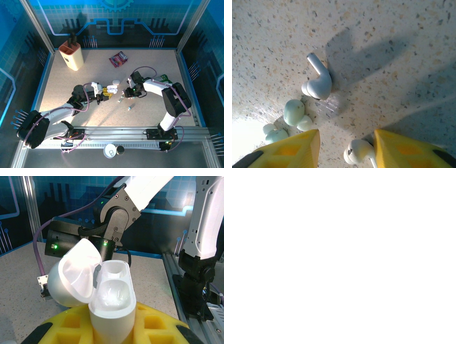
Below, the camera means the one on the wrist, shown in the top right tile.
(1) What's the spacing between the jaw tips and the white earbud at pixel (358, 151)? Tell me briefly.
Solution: Measured at the fingertips, my distance to the white earbud at pixel (358, 151) is 1.2 centimetres.
